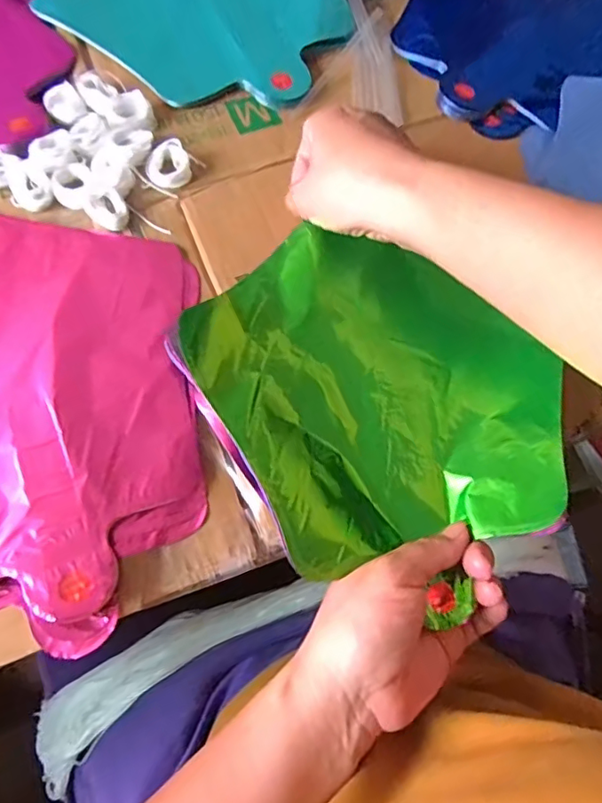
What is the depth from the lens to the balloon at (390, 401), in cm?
32.5
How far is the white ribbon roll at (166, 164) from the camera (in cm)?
37.1
